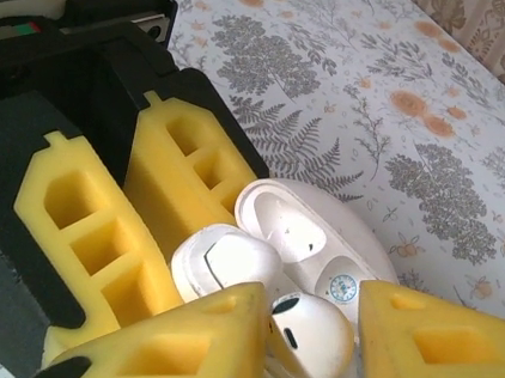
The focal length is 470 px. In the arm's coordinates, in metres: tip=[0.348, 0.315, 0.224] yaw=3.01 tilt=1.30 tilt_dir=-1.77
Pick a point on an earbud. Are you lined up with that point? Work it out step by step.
Earbud: at (312, 336)
Going straight down, the gripper lands at: (313, 304)
Offset right in the image ≈ 0.000 m
Offset up in the image ≈ -0.005 m
Image right, in the arm's axes = (cos(yaw), sin(yaw)) = (cos(3.01), sin(3.01)) = (-0.991, 0.131)
Image up, in the arm's axes = (-sin(yaw), cos(yaw)) = (-0.131, -0.991)
Move = offset right × image right + offset up × image up = 0.000 × (-0.991, 0.131) + (-0.005) × (-0.131, -0.991) = (0.001, 0.005) m
Goal = tip + move = (0.348, 0.315) + (0.001, 0.005) = (0.349, 0.320) m
Length of the move = √(0.001² + 0.005²) = 0.005 m
Lined up (within 0.02 m)? 0.005 < 0.02, so yes
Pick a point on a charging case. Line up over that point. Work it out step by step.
Charging case: at (329, 249)
Going straight down, the gripper lands at: (313, 304)
Offset right in the image ≈ 0.004 m
Offset up in the image ≈ 0.015 m
Image right, in the arm's axes = (cos(yaw), sin(yaw)) = (cos(3.01), sin(3.01)) = (-0.991, 0.131)
Image up, in the arm's axes = (-sin(yaw), cos(yaw)) = (-0.131, -0.991)
Move = offset right × image right + offset up × image up = 0.004 × (-0.991, 0.131) + 0.015 × (-0.131, -0.991) = (-0.006, -0.014) m
Goal = tip + move = (0.348, 0.315) + (-0.006, -0.014) = (0.342, 0.301) m
Length of the move = √((-0.006)² + (-0.014)²) = 0.015 m
Lined up to begin with (within 0.02 m)? 0.015 < 0.02, so yes
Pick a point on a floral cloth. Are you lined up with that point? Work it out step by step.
Floral cloth: at (360, 102)
Going straight down, the gripper lands at: (313, 304)
Offset right in the image ≈ 0.103 m
Offset up in the image ≈ 0.339 m
Image right, in the arm's axes = (cos(yaw), sin(yaw)) = (cos(3.01), sin(3.01)) = (-0.991, 0.131)
Image up, in the arm's axes = (-sin(yaw), cos(yaw)) = (-0.131, -0.991)
Move = offset right × image right + offset up × image up = 0.103 × (-0.991, 0.131) + 0.339 × (-0.131, -0.991) = (-0.146, -0.322) m
Goal = tip + move = (0.348, 0.315) + (-0.146, -0.322) = (0.202, -0.007) m
Length of the move = √((-0.146)² + (-0.322)²) = 0.354 m
Lined up (within 0.02 m)? 0.354 ≥ 0.02, so no
